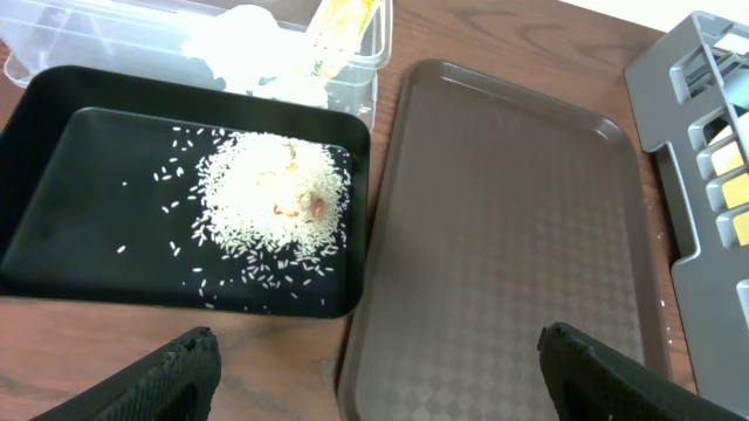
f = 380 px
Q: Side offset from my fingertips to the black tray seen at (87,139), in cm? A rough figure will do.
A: 25 centimetres to the left.
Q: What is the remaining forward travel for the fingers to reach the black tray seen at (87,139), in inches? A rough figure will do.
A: 10 inches.
